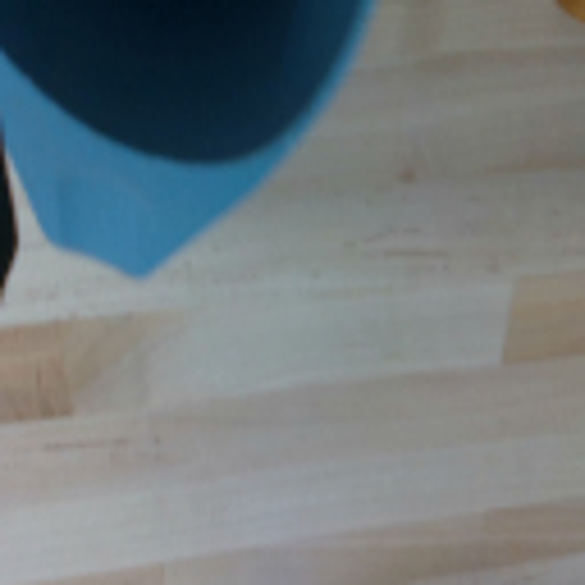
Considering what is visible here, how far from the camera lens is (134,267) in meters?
0.133

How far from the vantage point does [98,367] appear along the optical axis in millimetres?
242

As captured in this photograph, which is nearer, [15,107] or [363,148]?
[15,107]

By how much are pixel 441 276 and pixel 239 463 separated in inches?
4.55

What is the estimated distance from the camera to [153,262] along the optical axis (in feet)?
0.428

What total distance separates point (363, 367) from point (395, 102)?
9.3 centimetres

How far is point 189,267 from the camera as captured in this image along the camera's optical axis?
0.756ft

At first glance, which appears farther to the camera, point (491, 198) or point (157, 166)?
point (491, 198)

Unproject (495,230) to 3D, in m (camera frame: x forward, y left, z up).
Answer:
(0.244, -0.087, 0.019)

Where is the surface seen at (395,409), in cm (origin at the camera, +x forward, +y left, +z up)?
(27.4, -4.9, -4.3)

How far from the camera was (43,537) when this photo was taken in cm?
27.2

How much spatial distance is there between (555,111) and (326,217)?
0.096 metres

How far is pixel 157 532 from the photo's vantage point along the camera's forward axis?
0.925ft

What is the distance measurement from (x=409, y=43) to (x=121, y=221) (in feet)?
0.431

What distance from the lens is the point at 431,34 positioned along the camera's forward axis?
0.209 meters

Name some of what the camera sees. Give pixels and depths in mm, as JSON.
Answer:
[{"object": "blue cup", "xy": [162, 139], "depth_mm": 115}]

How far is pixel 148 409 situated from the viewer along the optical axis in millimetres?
254
